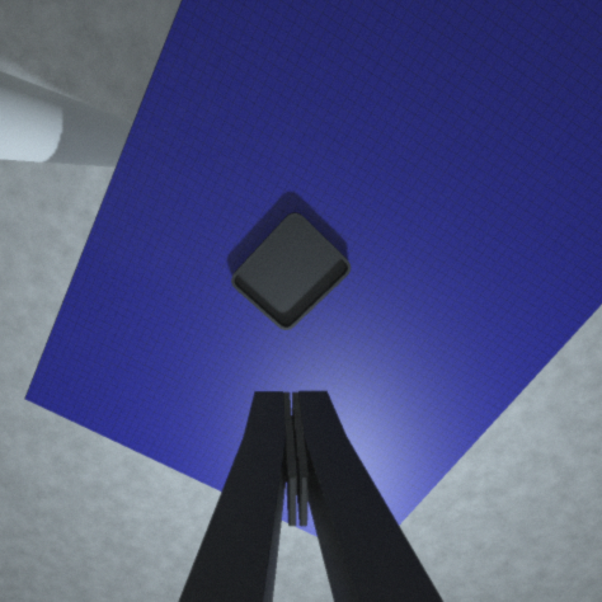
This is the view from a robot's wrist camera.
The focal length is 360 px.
- L/R offset from the gripper to the tray seen at (291, 272): 16mm right.
- TCP delta to the surface at (222, 8): 50mm left, 211mm up, 296mm forward.
- lateral move to align with the surface at (86, 295): 217mm left.
